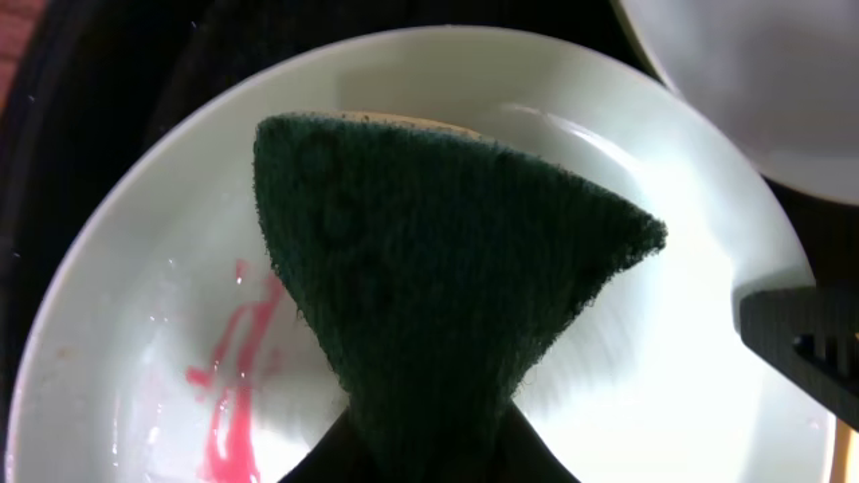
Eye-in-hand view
[request] Under 10 centimeters from my fingertips to the dark green scouring sponge?
[reply] Yes
